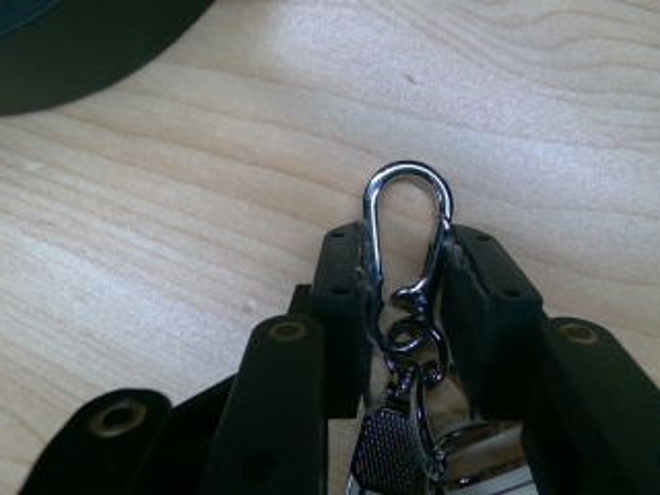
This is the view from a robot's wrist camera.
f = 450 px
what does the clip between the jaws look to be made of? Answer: shiny metal
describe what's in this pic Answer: A black two-jaw gripper is holding a shiny silver snap clip with linked rings over a pale tabletop, with a dark rounded object at the top left.
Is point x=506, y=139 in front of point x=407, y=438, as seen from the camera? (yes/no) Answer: No
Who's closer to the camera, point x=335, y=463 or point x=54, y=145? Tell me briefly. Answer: Between point x=335, y=463 and point x=54, y=145, the one more in the foreground is point x=335, y=463.
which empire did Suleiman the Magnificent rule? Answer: He ruled the Ottoman Empire.
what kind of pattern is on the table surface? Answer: light wood grain
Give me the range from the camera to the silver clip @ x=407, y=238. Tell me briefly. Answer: Seen from the camera, the silver clip @ x=407, y=238 lies at a depth of 107 mm.
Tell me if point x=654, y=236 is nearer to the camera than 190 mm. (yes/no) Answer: Yes
